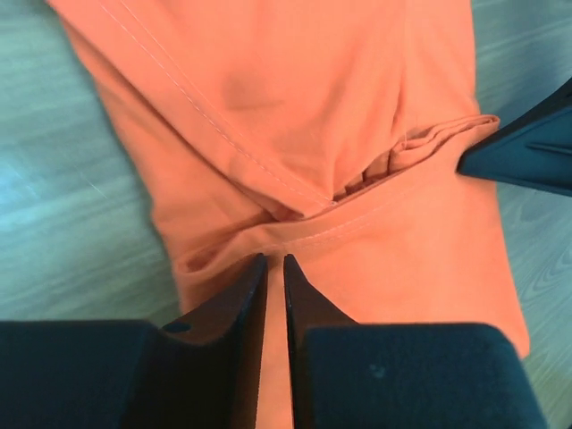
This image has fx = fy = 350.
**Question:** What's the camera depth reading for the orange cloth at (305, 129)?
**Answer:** 0.156 meters

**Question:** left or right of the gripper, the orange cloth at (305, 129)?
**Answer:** right

